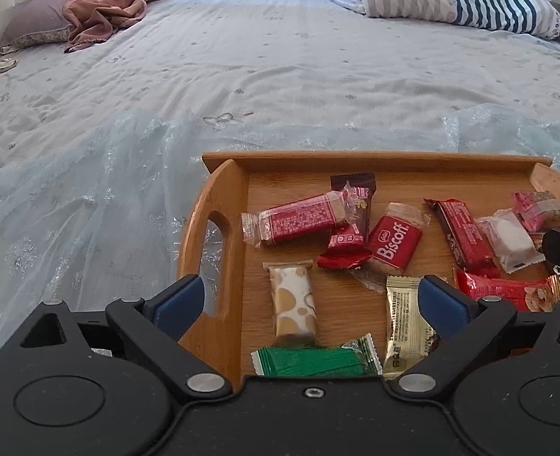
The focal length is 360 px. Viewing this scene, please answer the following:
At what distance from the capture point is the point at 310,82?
1.605 feet

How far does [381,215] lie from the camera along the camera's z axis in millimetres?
287

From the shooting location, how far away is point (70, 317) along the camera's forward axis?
0.284 ft

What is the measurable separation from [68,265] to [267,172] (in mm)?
191

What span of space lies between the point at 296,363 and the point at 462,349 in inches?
4.81

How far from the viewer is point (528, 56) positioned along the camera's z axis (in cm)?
74.4

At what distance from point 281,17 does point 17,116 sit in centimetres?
68.7

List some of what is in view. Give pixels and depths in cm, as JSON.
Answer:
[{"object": "sheer pale-blue glittery cloth", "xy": [51, 196], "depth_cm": 29.3}, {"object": "grey flowered sheet", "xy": [268, 70], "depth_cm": 52.0}, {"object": "cream-and-gold nougat bar", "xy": [292, 305], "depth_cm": 21.3}, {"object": "flat green packet", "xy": [316, 363], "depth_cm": 17.8}]

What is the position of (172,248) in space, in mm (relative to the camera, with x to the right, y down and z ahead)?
(-77, 16, 253)

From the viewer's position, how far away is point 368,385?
6.2 cm

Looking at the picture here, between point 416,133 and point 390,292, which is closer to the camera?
point 390,292

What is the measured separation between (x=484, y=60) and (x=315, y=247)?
0.718 m

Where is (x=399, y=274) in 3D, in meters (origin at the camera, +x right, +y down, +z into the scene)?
(0.082, 0.033, 0.239)

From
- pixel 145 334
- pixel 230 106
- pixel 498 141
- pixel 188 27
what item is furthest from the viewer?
pixel 188 27

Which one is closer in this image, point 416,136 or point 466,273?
point 466,273

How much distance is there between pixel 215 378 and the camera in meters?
0.066

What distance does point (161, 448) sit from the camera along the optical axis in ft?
0.154

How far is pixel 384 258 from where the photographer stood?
0.245m
